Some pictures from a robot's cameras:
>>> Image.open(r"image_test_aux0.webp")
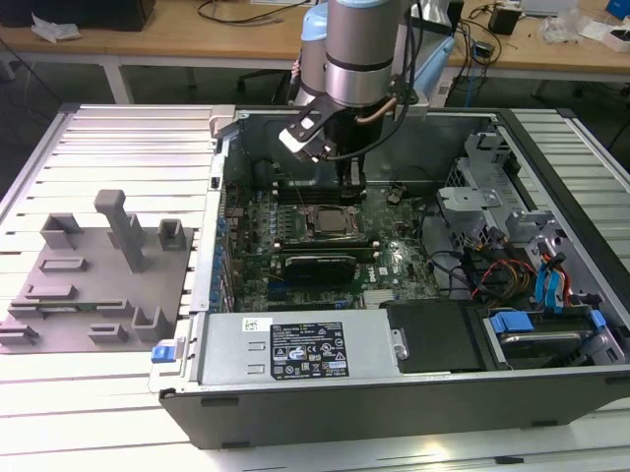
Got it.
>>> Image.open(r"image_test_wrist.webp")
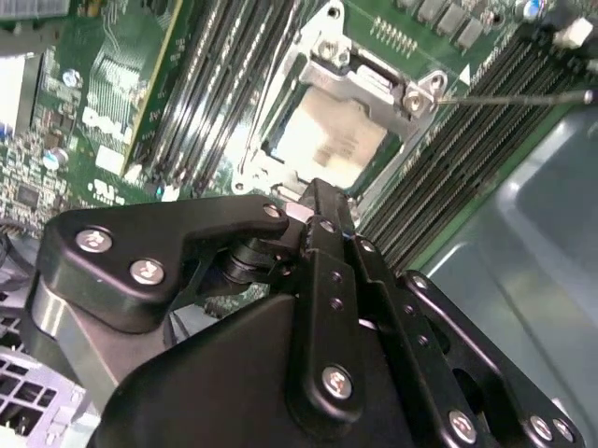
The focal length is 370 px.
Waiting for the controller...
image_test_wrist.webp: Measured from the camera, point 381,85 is 0.16 m away.
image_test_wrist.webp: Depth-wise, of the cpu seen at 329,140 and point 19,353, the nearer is the cpu seen at 329,140.
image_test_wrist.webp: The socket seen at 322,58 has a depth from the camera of 0.16 m.
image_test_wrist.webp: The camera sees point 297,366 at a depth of 0.07 m.
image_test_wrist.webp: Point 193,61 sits 0.17 m from the camera.
